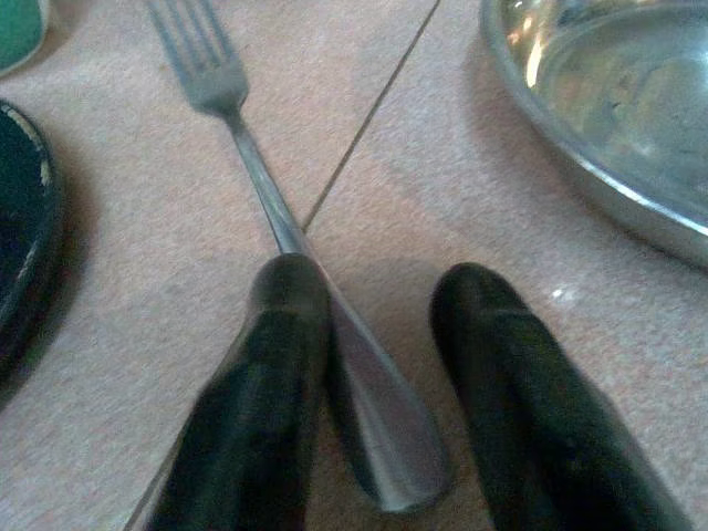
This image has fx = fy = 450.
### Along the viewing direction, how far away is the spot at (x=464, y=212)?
The spot at (x=464, y=212) is at a depth of 121 mm.

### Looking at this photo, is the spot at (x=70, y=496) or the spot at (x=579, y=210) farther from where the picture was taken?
Comparing how far the spot at (x=70, y=496) and the spot at (x=579, y=210) are from the camera, the farther is the spot at (x=579, y=210).

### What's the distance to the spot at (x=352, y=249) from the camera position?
The spot at (x=352, y=249) is at a depth of 119 mm.

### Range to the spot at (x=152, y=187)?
The z-distance from the camera to the spot at (x=152, y=187) is 137 mm.

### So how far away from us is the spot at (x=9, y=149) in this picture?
The camera is separated from the spot at (x=9, y=149) by 129 mm.

